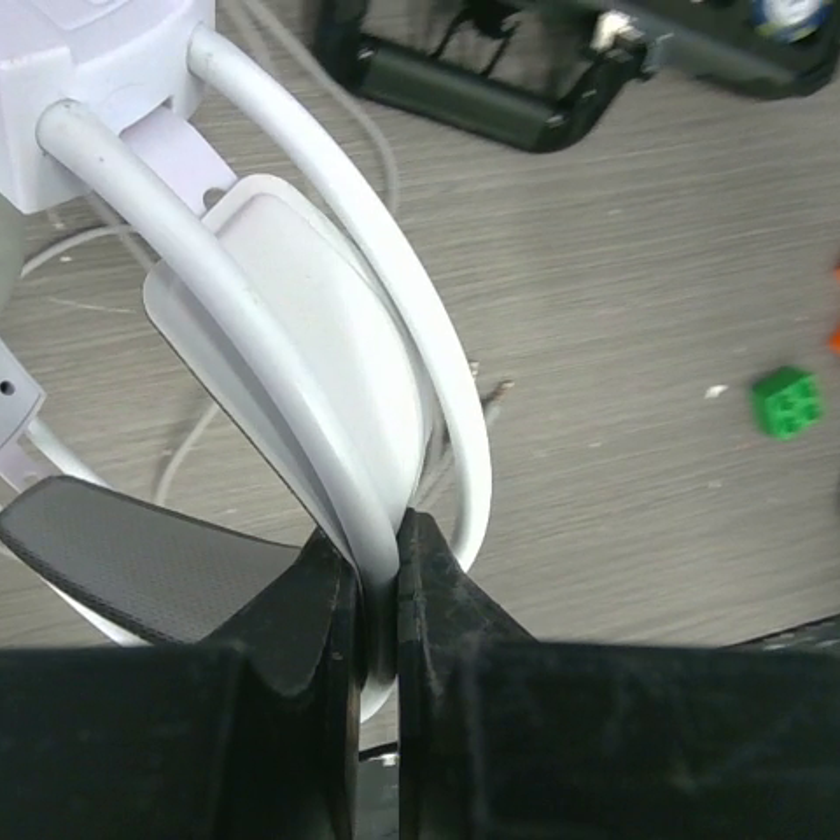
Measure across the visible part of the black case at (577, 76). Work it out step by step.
Actual span: about 23.4 cm
Edge pixels: (333, 76), (833, 76)
Apparent span = 833 - 333 = 500 px
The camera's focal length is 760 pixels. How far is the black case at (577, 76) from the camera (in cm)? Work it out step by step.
Depth = focal length * actual span / apparent span = 760 * 23.4 / 500 = 35.6 cm
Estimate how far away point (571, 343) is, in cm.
41.7
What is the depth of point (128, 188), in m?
0.088
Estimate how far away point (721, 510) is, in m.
0.484
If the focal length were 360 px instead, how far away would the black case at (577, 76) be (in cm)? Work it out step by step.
Depth = focal length * actual span / apparent span = 360 * 23.4 / 500 = 16.8 cm
